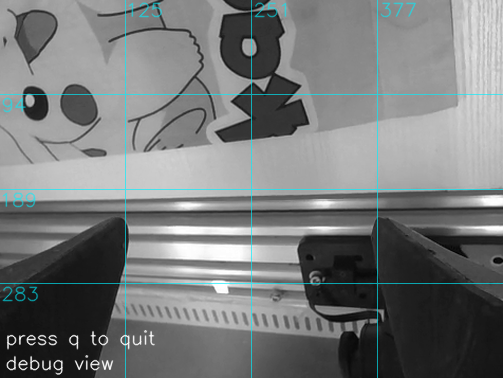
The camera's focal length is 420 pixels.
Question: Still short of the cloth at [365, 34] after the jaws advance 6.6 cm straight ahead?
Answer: Yes.

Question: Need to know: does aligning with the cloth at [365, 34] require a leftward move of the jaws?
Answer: No.

